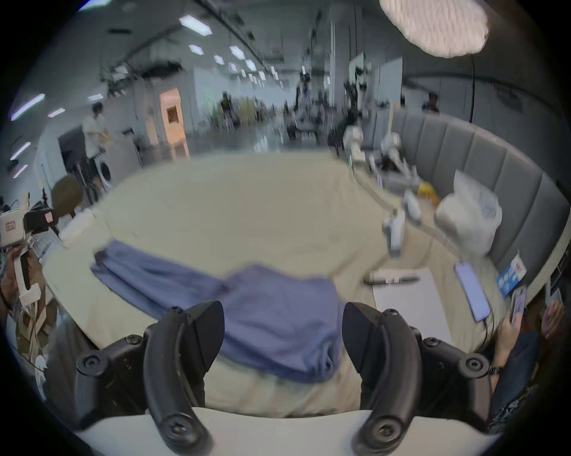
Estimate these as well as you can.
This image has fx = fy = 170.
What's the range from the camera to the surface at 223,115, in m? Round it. 5.30
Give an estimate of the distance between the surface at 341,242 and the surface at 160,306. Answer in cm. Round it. 41
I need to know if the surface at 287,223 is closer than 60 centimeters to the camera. yes
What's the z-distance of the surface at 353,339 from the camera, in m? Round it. 0.09
